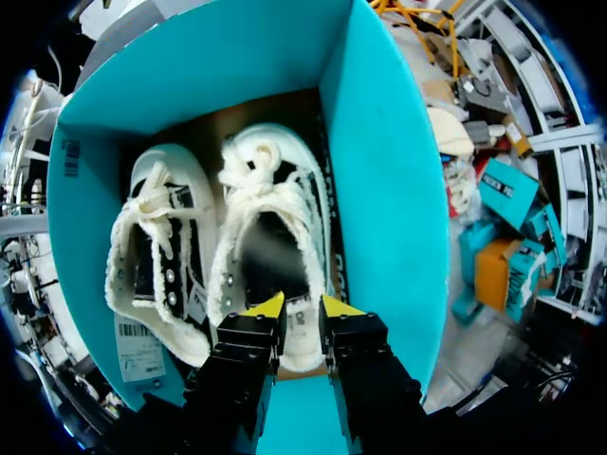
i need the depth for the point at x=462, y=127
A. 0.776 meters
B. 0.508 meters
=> A
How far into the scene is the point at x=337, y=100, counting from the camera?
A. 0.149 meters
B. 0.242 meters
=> A
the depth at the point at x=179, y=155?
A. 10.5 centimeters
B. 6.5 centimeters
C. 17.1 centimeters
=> C
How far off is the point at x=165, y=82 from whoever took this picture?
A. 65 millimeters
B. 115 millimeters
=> B
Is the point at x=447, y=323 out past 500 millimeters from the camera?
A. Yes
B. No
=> A
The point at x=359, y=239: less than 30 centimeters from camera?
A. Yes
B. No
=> A
